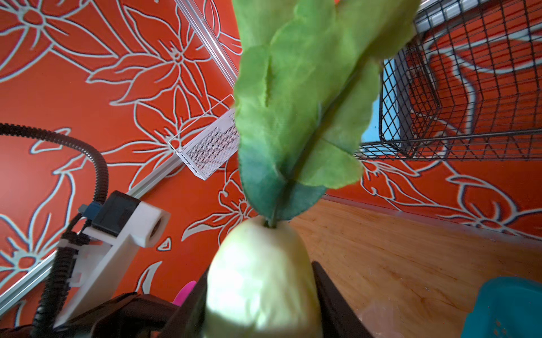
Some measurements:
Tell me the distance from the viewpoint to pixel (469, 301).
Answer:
12.0 in
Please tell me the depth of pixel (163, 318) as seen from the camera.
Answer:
5.7 in
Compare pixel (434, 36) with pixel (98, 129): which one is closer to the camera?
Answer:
pixel (434, 36)
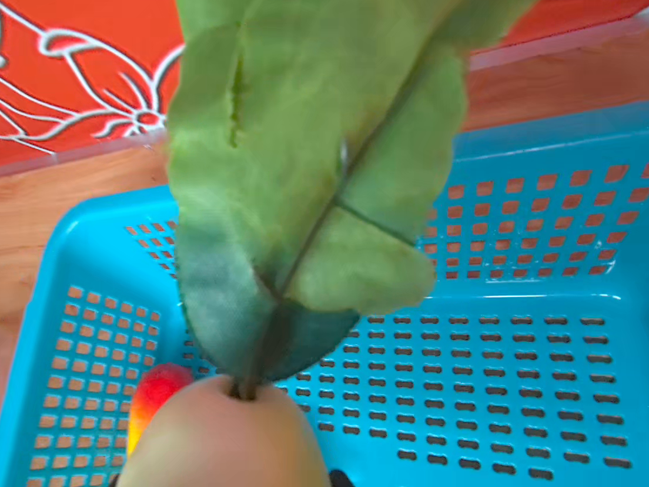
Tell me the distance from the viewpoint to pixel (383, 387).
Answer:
9.9 in
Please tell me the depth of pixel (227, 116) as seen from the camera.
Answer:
2.4 in
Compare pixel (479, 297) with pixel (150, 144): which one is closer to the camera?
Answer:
pixel (479, 297)
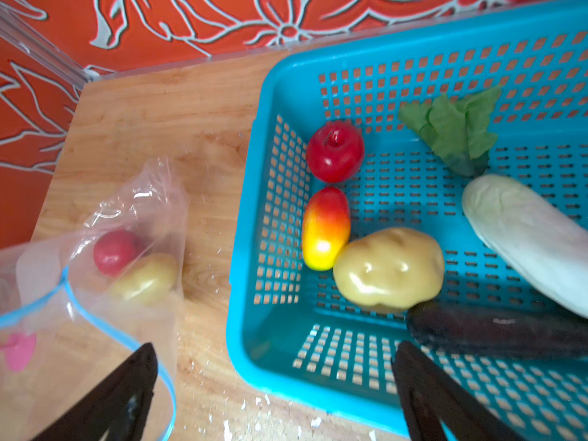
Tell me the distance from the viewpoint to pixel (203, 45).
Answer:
16.6 in
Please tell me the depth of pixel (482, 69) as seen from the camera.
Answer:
8.3 in
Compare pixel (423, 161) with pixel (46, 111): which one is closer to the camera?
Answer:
pixel (423, 161)
